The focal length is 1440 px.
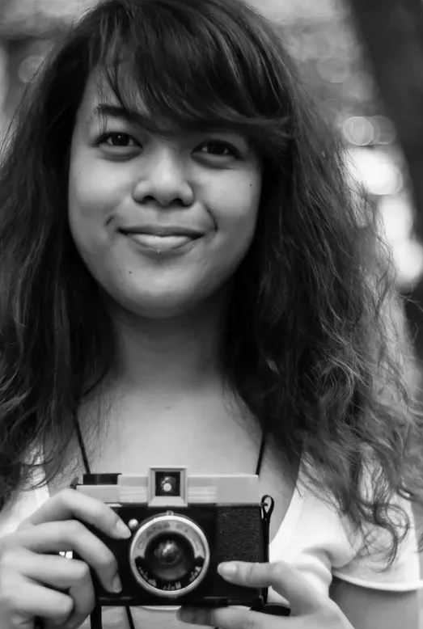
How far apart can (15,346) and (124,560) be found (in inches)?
15.5

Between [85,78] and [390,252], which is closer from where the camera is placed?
[85,78]

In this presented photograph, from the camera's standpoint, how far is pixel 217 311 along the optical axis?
1850mm

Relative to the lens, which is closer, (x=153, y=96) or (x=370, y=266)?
(x=153, y=96)

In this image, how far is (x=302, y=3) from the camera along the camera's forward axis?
74.0ft

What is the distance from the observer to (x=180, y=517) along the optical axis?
152 cm

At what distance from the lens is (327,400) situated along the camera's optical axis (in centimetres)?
180

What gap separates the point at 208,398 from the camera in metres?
1.81

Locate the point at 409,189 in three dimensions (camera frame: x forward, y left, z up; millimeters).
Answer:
(10080, -1378, 868)

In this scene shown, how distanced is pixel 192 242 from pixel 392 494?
398 mm

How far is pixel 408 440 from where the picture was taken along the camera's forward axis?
1.89 metres

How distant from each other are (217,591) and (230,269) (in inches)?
16.3

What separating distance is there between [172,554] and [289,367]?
39 centimetres

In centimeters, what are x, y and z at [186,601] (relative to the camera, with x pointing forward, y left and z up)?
(151, 3, -30)

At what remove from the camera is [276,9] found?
72.8 feet

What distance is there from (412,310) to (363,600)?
8.56 metres

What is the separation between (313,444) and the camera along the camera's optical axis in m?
1.76

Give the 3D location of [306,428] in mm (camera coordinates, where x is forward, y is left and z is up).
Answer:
(1792, -119, -143)

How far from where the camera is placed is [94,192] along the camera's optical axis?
66.1 inches

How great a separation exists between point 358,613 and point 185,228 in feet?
1.66
